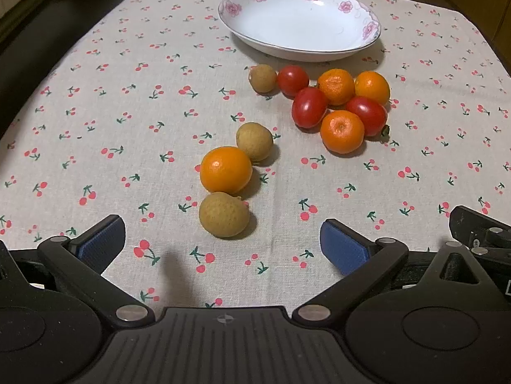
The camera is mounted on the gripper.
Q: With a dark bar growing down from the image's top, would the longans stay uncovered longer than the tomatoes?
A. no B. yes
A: B. yes
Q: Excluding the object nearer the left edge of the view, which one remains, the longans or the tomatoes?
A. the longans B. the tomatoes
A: B. the tomatoes
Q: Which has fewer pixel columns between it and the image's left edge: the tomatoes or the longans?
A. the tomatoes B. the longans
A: B. the longans
